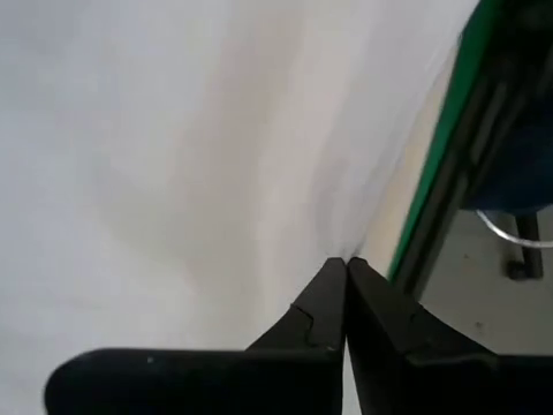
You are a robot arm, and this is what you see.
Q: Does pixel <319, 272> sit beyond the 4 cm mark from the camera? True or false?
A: True
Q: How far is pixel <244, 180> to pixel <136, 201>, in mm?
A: 58 mm
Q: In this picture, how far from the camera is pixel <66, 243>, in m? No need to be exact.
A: 0.20 m
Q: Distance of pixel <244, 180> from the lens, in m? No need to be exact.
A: 0.20 m
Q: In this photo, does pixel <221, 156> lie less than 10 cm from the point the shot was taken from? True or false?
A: False
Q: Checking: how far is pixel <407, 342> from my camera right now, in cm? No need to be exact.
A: 6 cm
